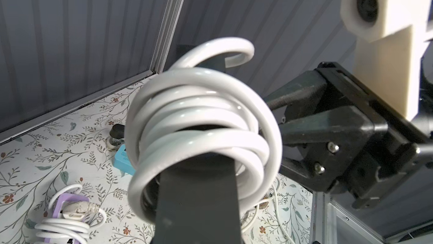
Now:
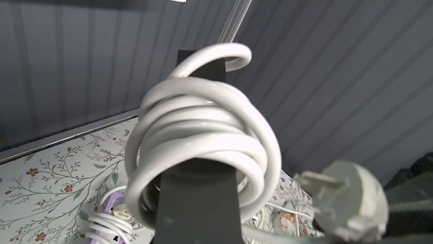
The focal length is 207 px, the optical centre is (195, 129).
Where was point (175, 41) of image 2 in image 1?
[114, 17]
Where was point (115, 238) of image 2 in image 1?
[69, 241]
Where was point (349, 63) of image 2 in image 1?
[291, 28]
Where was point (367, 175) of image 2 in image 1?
moved
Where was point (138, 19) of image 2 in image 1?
out of view
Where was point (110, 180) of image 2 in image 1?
[59, 180]
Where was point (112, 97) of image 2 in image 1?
[48, 89]
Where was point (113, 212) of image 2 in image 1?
[63, 215]
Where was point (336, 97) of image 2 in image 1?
[282, 63]
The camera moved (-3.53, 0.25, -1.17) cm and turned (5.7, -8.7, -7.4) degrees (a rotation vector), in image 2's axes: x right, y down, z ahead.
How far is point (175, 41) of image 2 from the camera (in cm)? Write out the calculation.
Same point in image 1: (114, 17)
Lens distortion: small, but non-square pixels can throw off triangulation
Estimated depth ≈ 58.6 cm
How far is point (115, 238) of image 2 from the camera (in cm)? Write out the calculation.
Same point in image 1: (69, 241)
Lens distortion: small, but non-square pixels can throw off triangulation
Estimated depth ≈ 34.7 cm
